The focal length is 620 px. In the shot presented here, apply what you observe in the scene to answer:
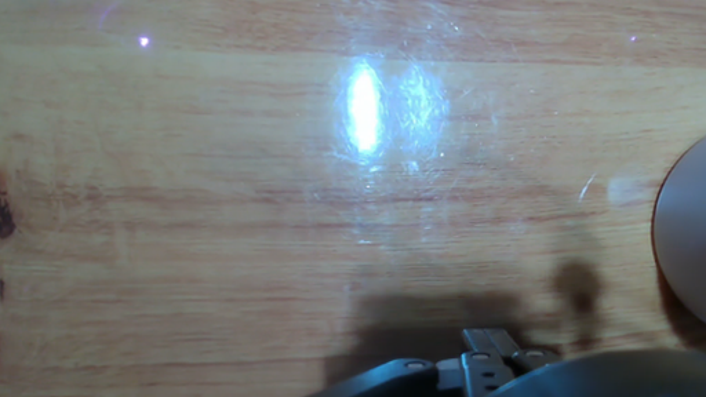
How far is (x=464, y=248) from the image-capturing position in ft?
1.22

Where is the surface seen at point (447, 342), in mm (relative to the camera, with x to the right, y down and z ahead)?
(57, 87, 373)

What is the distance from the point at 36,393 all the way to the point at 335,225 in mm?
206

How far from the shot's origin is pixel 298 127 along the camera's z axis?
1.234ft

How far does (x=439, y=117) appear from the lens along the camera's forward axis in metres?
0.37

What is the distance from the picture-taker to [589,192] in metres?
0.37

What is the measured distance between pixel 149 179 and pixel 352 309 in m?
0.14

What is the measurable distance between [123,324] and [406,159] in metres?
0.20

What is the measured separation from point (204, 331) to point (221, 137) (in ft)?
0.39

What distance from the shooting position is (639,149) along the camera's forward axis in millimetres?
367

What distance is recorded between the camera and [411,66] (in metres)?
0.37

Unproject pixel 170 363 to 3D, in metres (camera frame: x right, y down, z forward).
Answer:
(-0.109, 0.099, 0.380)

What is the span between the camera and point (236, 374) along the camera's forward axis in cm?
37.8

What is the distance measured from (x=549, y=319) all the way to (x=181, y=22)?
0.930 feet

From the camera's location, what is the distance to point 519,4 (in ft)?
1.21

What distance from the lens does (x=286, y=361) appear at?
0.38 metres

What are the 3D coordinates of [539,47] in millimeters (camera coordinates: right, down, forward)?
(112, -90, 369)

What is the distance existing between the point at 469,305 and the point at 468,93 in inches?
5.03
